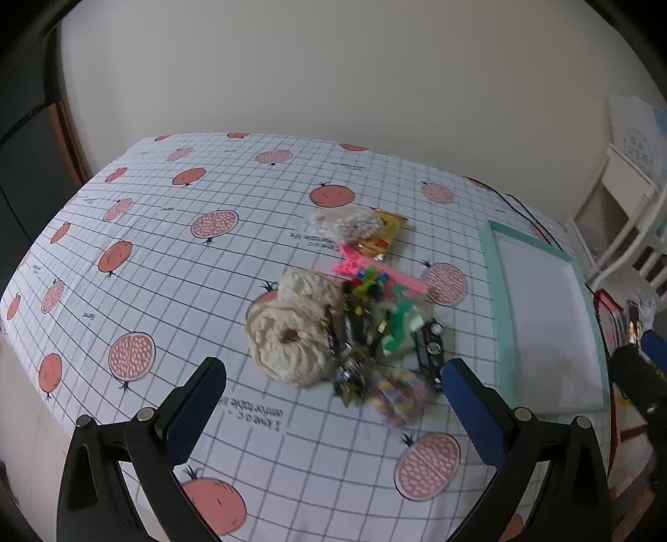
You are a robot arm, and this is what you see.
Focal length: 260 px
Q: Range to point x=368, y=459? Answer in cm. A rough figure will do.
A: 18 cm
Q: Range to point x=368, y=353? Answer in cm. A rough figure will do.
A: 21 cm
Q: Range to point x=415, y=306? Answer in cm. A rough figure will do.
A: 24 cm
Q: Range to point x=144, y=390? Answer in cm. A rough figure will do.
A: 19 cm
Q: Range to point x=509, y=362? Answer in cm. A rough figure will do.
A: 23 cm
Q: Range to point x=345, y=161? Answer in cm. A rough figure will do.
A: 47 cm
